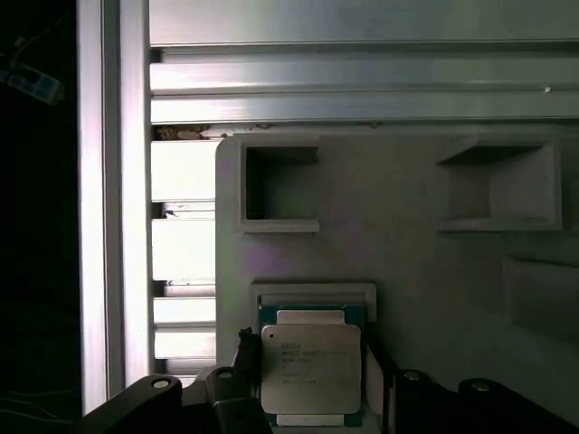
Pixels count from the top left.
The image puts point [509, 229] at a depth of 0.137 meters.
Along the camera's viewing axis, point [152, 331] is 0.182 meters out.
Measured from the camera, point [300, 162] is 0.168 meters away.
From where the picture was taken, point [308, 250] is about 0.174 meters away.
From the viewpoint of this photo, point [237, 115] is 0.183 meters away.
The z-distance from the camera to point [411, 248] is 0.174 meters.
